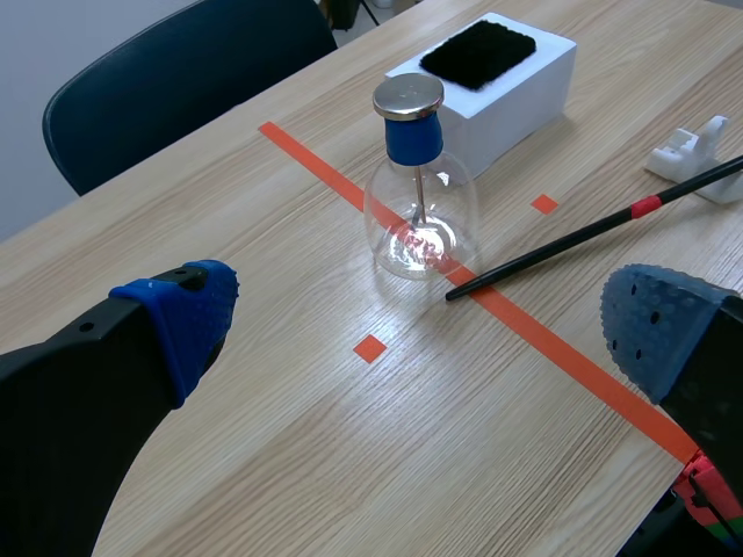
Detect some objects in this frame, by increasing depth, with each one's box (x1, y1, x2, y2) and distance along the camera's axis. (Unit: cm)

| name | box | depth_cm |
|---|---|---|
| white plastic holder | [645, 115, 743, 204] | 40.9 |
| white box | [387, 13, 576, 176] | 41.6 |
| dark blue chair | [43, 0, 337, 195] | 60.6 |

